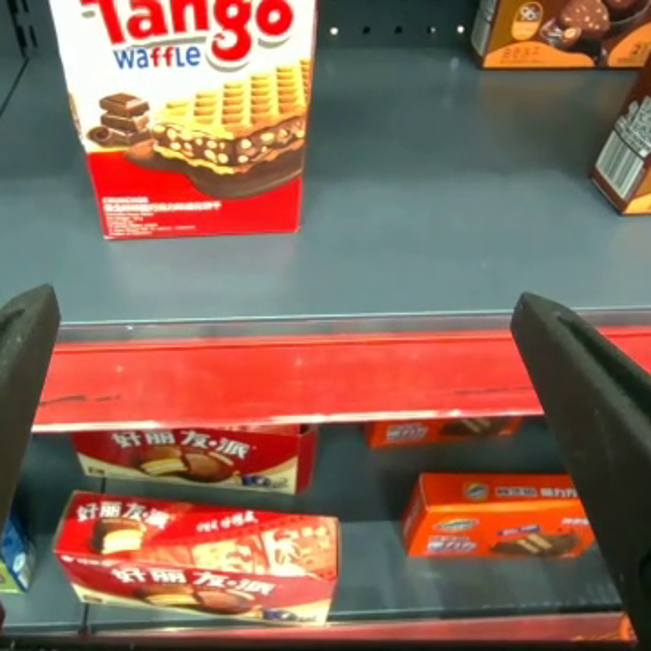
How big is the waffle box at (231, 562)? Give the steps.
Physical size ≈ 22.4 cm
Edges: (57, 545), (336, 573)
Size in pixels = sqrt((336 - 57)^2 + (573 - 545)^2) = 280 px
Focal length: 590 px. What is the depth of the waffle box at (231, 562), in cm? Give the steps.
Distance from the camera = focal length * physical size / size in pixels = 590 * 22.4 / 280 = 47.2 cm
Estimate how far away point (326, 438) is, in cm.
64.4
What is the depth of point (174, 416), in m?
0.247
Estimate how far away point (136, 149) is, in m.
0.239
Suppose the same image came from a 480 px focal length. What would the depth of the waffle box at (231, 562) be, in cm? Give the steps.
Distance from the camera = focal length * physical size / size in pixels = 480 * 22.4 / 280 = 38.4 cm
